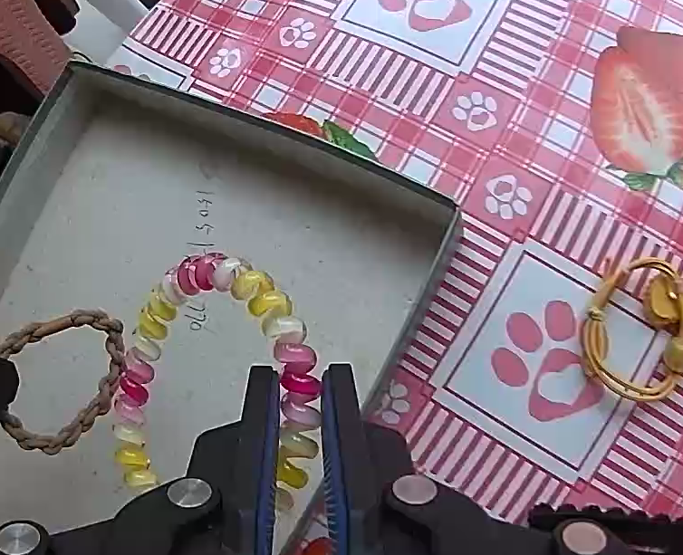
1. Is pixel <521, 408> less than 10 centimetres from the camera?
no
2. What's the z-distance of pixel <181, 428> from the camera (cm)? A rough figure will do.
23
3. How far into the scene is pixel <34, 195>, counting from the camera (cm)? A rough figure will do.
26
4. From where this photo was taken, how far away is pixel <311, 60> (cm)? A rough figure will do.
26
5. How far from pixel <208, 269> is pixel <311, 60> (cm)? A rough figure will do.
16
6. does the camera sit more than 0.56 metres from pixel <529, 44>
no
